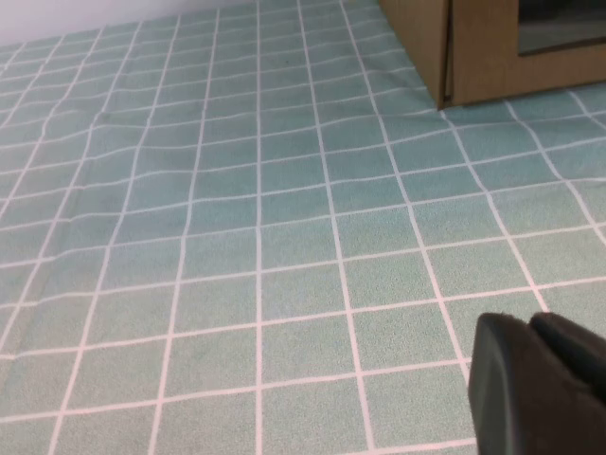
what is distance of the point at 495,285 to the camera 11.8 inches
what is distance of the shoe box @ 483,66 to the camera 16.2 inches
what is distance of the point at 469,36 to the camera 15.7 inches
